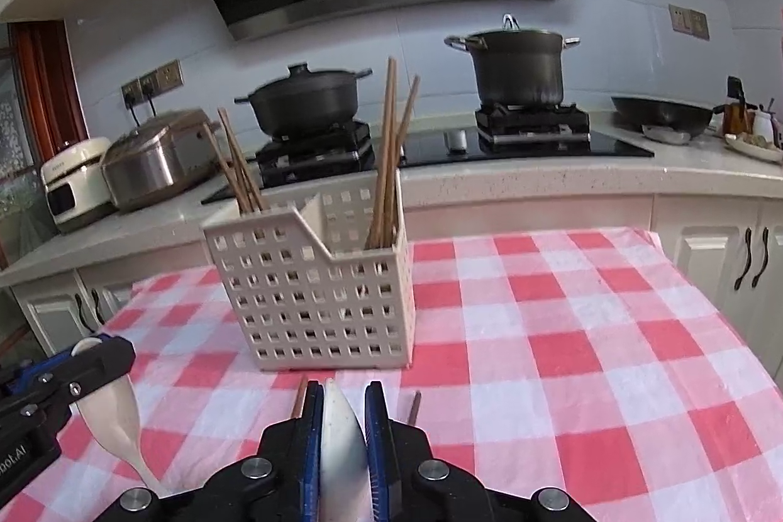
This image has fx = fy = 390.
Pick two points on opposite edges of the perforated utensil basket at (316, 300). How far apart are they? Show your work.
True size: about 16.2 cm
Edge pixels: (299, 186), (323, 368)
Apparent size = sqrt((323 - 299)^2 + (368 - 186)^2) = 184 px
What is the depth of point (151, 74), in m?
1.011
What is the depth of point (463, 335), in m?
0.341
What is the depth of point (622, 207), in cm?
45.5
